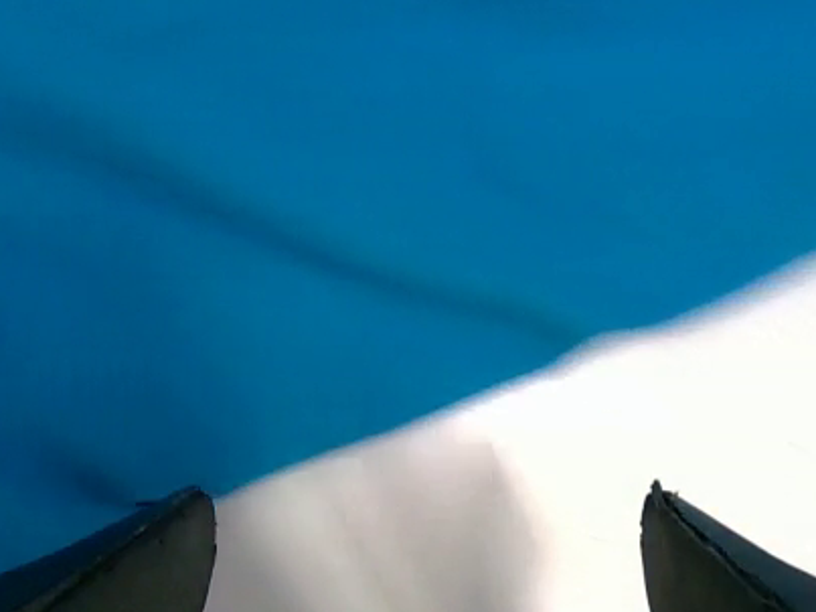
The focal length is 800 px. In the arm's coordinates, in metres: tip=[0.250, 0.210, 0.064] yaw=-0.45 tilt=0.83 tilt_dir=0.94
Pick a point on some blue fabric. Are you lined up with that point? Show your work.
Blue fabric: at (316, 169)
Going straight down, the gripper lands at: (396, 472)
Error right in the image: about -0.020 m
Error up in the image: about 0.071 m
Image right, in the arm's axes = (cos(yaw), sin(yaw)) = (cos(-0.45), sin(-0.45)) = (0.900, -0.435)
Image up, in the arm's axes = (-sin(yaw), cos(yaw)) = (0.435, 0.900)
Move = error right * image right + error up * image up = -0.020 * (0.900, -0.435) + 0.071 * (0.435, 0.900) = (0.013, 0.073) m
Target = tip + move = (0.250, 0.210) + (0.013, 0.073) = (0.263, 0.283) m
Length of the move = sqrt(0.013^2 + 0.073^2) = 0.074 m
Lined up (within 0.02 m)? 0.074 >= 0.02, so no
